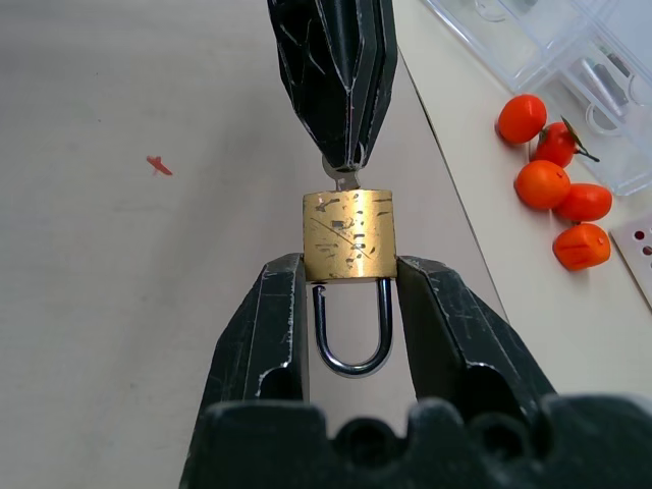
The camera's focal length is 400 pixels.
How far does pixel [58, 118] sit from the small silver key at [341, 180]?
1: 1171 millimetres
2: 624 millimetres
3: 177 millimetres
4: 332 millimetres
3
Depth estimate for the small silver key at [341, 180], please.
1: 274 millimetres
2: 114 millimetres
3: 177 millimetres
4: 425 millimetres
2
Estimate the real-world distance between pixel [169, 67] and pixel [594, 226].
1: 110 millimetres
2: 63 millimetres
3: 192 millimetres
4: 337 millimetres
4
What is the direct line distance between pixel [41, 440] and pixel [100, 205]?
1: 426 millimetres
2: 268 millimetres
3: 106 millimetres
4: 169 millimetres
3
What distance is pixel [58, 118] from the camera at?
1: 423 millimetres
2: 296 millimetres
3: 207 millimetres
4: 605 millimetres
3
